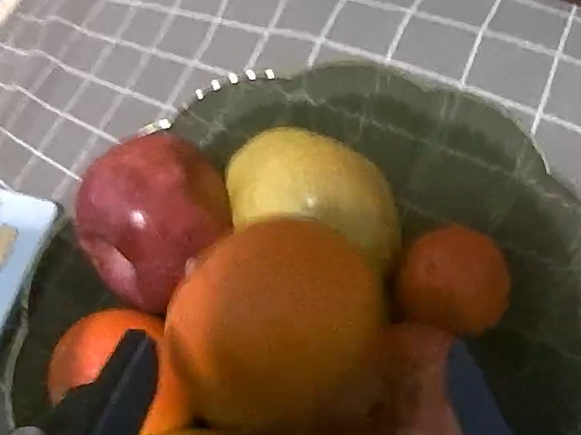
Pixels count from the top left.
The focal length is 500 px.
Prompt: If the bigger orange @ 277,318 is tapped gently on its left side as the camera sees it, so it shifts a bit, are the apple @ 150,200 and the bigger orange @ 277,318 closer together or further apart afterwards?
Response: further apart

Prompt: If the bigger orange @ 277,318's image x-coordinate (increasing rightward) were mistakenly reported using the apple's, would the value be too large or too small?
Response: too small

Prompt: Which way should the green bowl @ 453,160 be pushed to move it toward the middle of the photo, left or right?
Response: left

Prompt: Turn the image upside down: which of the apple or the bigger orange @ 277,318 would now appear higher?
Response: the bigger orange

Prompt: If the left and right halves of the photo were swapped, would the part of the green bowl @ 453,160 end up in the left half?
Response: yes

